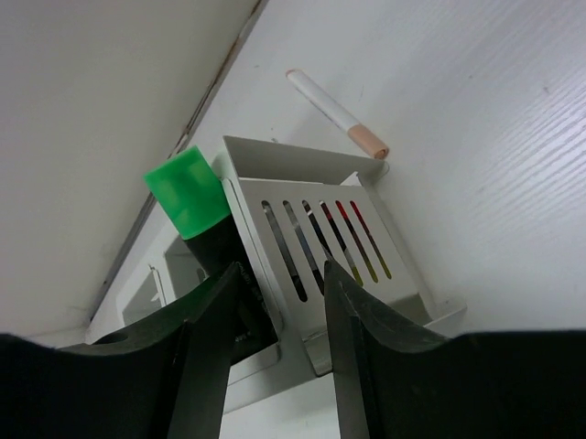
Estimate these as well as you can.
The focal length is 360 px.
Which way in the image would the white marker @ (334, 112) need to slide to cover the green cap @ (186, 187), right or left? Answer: Left
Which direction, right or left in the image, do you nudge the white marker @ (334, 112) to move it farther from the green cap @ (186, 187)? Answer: Right
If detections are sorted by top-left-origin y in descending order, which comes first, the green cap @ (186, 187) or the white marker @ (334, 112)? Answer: The green cap
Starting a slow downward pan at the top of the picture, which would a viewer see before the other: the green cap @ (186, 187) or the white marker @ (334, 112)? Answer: The white marker
